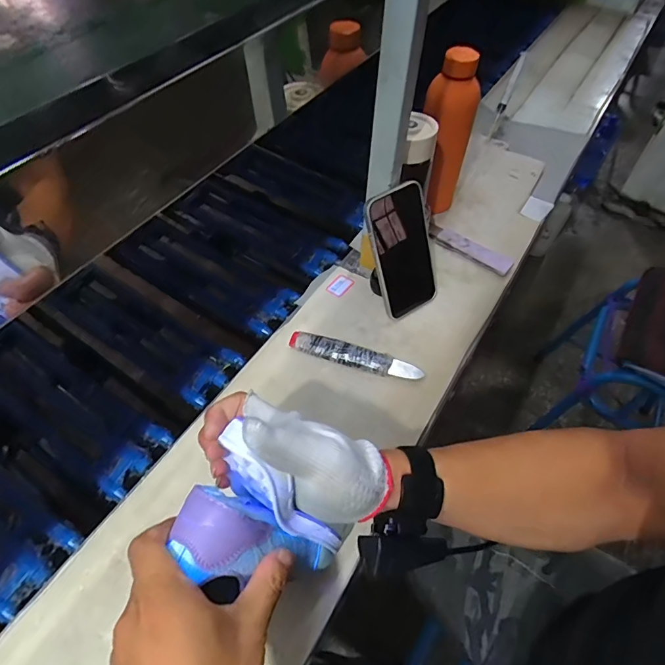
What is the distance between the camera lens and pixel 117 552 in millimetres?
411

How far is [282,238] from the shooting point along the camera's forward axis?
30.17 inches

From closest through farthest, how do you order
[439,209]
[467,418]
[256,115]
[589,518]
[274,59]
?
[589,518], [274,59], [256,115], [439,209], [467,418]

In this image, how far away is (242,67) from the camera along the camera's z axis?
486 millimetres

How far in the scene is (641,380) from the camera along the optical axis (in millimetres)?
790

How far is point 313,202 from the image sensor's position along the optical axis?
0.803 m

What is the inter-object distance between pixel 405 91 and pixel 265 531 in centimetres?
41.2

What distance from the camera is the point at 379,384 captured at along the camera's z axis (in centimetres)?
51.4

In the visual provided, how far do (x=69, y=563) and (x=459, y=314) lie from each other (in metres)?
0.514

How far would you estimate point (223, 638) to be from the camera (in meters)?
0.245

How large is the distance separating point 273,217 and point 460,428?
829 mm

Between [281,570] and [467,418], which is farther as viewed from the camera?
[467,418]

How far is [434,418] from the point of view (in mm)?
497

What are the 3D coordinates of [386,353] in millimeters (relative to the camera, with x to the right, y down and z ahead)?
(67, 26, 540)

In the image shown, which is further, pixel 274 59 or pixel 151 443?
pixel 151 443

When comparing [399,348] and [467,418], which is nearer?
[399,348]

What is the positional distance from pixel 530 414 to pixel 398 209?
1036 mm

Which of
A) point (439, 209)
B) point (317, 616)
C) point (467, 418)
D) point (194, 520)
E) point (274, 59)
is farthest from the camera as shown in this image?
point (467, 418)

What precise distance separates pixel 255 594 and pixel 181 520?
0.223ft

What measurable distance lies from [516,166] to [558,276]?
98.8 centimetres

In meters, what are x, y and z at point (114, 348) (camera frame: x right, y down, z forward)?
(-0.342, 0.025, 0.678)

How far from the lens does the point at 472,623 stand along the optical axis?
0.511 m

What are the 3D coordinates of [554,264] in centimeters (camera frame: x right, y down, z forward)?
(81.1, -24.8, 157.4)
